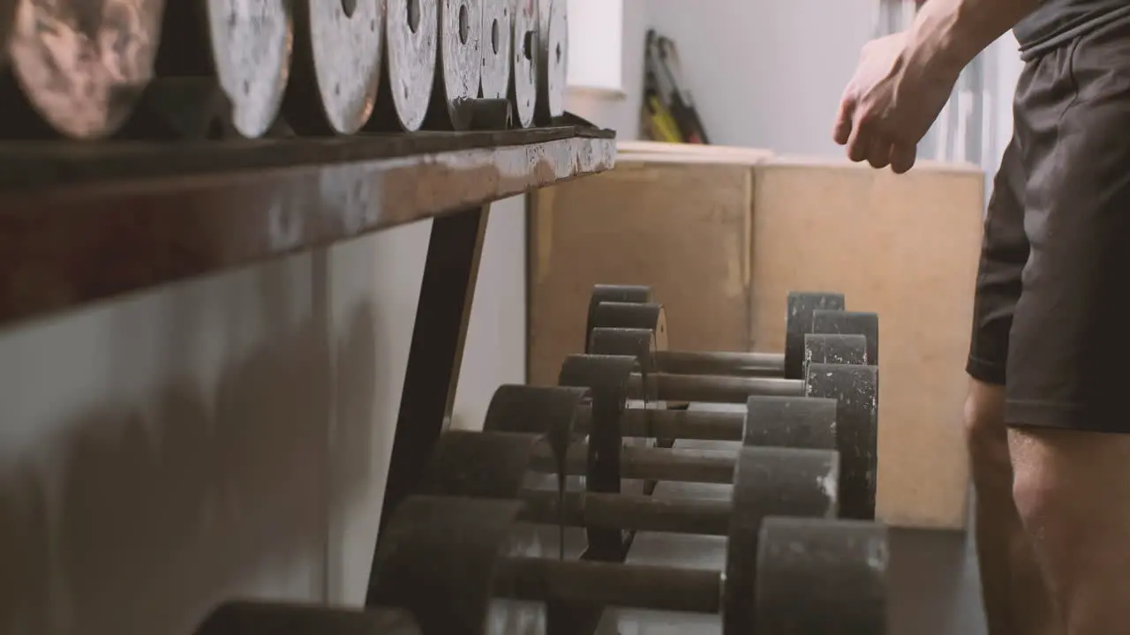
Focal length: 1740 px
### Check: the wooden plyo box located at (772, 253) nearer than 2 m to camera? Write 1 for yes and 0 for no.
0

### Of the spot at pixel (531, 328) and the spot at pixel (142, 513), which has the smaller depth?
The spot at pixel (142, 513)

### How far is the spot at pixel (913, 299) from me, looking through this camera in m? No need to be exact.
3.2 m

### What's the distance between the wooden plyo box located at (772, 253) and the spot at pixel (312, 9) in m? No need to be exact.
2.1 m

